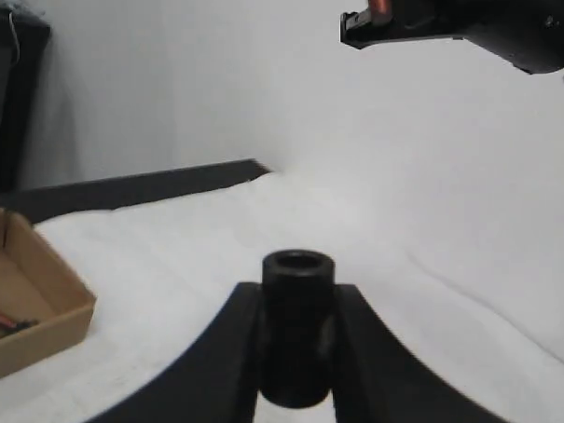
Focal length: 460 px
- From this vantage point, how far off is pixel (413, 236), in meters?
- 0.710 m
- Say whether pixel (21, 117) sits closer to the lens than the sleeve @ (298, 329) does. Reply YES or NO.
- NO
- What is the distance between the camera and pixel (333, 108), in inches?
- 28.3 in
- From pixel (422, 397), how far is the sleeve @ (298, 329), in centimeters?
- 3.7 cm
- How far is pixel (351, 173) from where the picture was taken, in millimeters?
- 728 mm
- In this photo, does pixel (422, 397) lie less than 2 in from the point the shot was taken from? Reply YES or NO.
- NO
